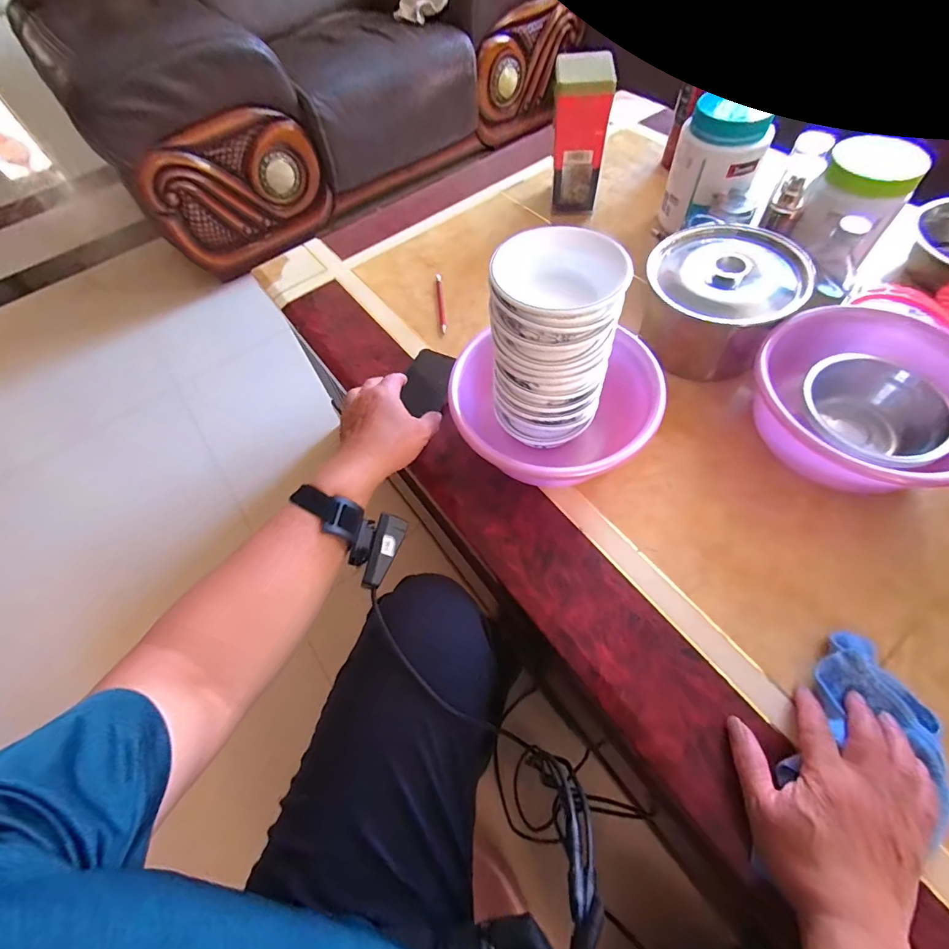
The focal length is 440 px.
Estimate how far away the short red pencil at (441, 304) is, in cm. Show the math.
Edge pixels: (437, 273), (443, 336)
Physical span across the view ≈ 9.7 cm
Apparent span = √((443 - 437)² + (336 - 273)²) = 63 px
Distance from the camera = focal length × physical span / apparent span = 440 × 9.7 / 63 = 67.7 cm
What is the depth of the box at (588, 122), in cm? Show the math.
Edge pixels: (586, 51), (583, 213)
Physical span across the view ≈ 26.4 cm
Apparent span = √((586 - 583)² + (213 - 51)²) = 162 px
Distance from the camera = focal length × physical span / apparent span = 440 × 26.4 / 162 = 71.7 cm
